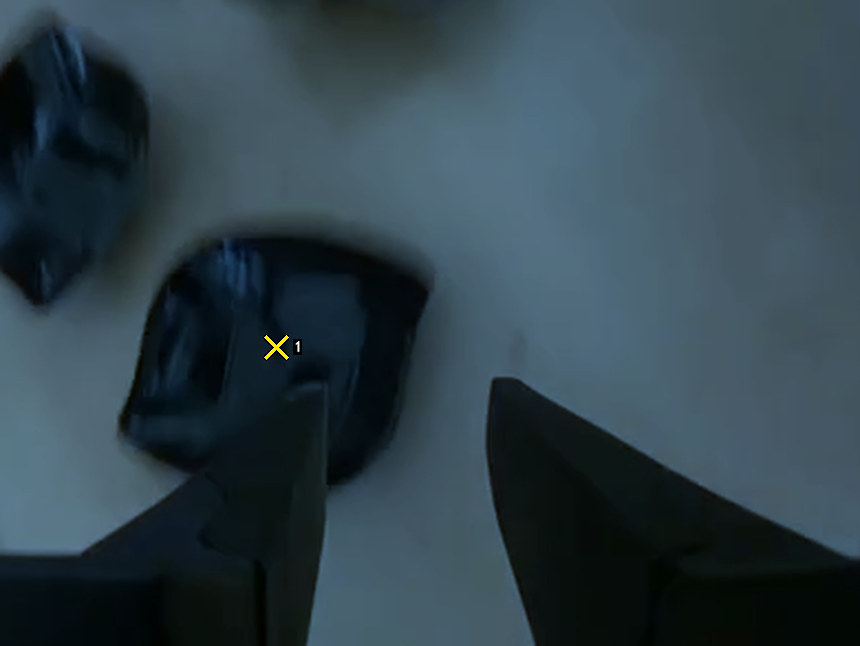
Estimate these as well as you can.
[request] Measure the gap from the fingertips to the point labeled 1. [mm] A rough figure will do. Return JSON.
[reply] {"estimate_mm": 114}
